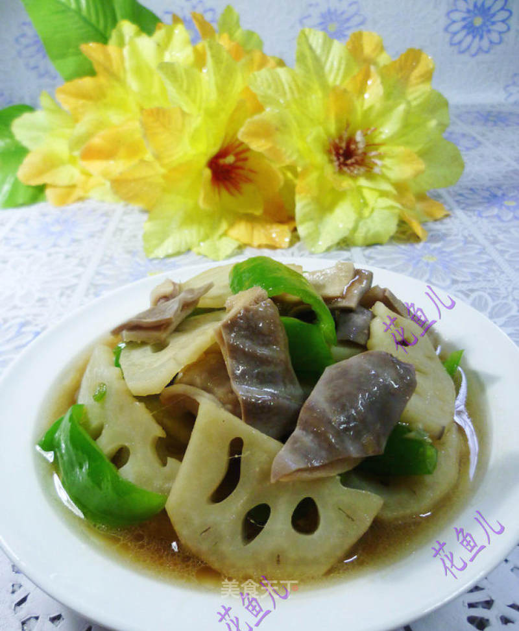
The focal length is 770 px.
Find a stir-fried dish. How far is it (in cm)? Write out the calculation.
Location: (262, 419)
Endpoints: (41, 438), (453, 402)
Apparent span = √((453 − 41)² + (438 − 402)²) = 414 px
True span ≈ 14.3 cm
Distance = focal length × true span / apparent span = 770 × 14.3 / 414 = 26.6 cm
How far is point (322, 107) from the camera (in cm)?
42.9
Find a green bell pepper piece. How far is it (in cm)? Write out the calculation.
Location: (95, 476)
Endpoints: (51, 426), (137, 522)
Apparent span = √((137 − 51)² + (522 − 426)²) = 129 px
True span ≈ 4.3 cm
Distance = focal length × true span / apparent span = 770 × 4.3 / 129 = 25.7 cm
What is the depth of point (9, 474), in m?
0.263
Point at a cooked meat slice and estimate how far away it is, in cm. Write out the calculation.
Location: (259, 363)
Endpoints: (241, 292), (279, 437)
Apparent span = √((279 − 241)² + (437 − 292)²) = 150 px
True span ≈ 5.2 cm
Distance = focal length × true span / apparent span = 770 × 5.2 / 150 = 26.7 cm
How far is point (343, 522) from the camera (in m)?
0.245
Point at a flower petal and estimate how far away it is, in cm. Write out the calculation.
Location: (180, 227)
Endpoints: (143, 234), (226, 221)
Apparent span = √((226 − 143)² + (234 − 221)²) = 84 px
True span ≈ 5.0 cm
Distance = focal length × true span / apparent span = 770 × 5.0 / 84 = 45.8 cm
